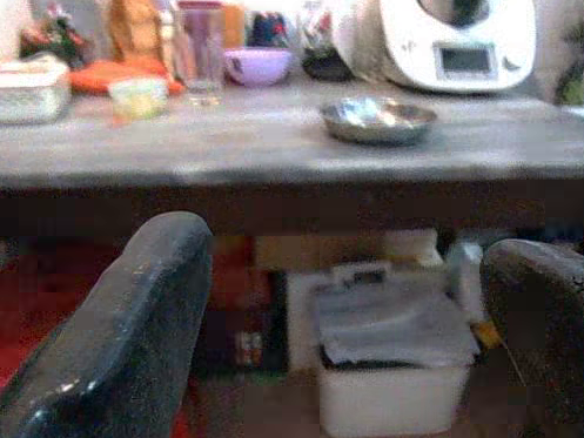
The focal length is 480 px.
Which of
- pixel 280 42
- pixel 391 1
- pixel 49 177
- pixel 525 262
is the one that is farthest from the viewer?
pixel 280 42

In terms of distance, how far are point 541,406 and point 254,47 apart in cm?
106.1

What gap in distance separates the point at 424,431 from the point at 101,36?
3.621ft

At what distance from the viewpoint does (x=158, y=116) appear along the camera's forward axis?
0.716 metres

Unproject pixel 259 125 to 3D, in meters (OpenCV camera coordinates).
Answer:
(-0.046, -0.133, 0.670)

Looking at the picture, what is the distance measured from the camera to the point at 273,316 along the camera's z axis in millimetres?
1176

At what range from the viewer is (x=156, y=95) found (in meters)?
0.712

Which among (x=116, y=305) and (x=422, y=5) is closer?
(x=116, y=305)

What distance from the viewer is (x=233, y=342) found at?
1186mm

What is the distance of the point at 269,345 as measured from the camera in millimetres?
1201

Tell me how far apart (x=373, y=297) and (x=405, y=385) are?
0.641 ft

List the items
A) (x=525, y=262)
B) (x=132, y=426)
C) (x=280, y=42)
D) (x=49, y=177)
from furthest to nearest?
(x=280, y=42) > (x=49, y=177) > (x=525, y=262) > (x=132, y=426)

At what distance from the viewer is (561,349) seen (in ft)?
0.242

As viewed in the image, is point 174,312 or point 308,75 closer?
point 174,312

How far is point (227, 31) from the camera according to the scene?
100.0cm

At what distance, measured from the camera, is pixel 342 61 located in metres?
1.024

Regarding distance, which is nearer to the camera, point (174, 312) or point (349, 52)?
point (174, 312)

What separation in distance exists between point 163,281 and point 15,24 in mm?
1242

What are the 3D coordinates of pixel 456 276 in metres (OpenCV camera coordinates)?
(0.394, 0.137, 1.108)

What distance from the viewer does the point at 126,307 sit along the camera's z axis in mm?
67

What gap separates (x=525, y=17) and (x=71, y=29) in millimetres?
887

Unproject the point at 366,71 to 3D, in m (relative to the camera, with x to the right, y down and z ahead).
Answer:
(0.173, -0.346, 1.089)

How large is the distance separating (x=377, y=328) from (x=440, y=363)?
14.1cm
